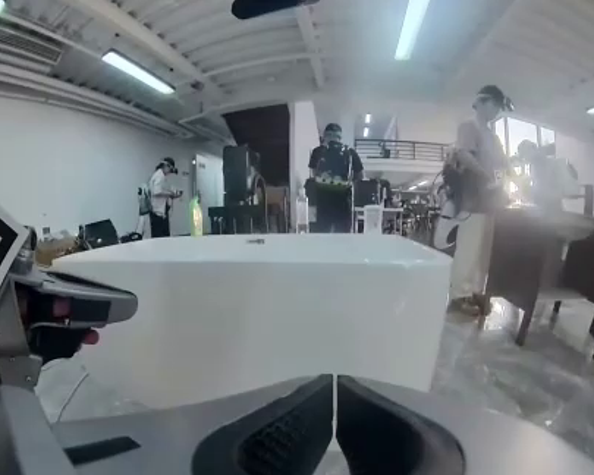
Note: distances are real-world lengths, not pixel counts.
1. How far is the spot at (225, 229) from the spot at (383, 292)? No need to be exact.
360cm
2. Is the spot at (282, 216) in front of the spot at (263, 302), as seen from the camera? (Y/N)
N
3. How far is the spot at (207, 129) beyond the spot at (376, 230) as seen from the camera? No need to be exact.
345cm
